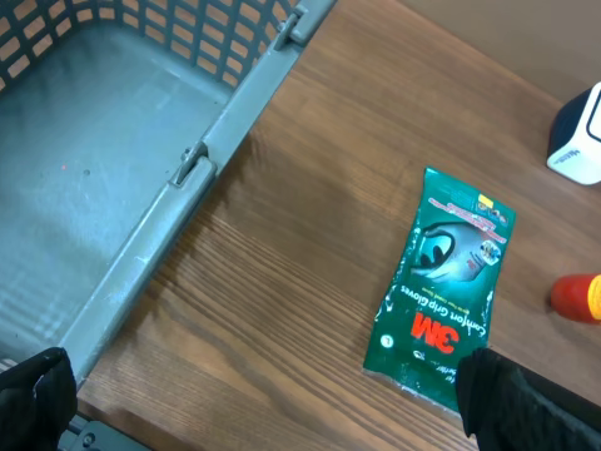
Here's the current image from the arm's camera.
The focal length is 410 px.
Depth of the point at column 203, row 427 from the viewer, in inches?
15.1

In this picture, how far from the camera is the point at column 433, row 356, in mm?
468

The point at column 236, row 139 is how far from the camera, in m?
0.191

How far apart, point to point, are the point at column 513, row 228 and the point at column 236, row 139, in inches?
20.4

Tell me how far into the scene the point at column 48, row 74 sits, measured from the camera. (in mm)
441

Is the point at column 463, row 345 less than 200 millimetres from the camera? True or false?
false

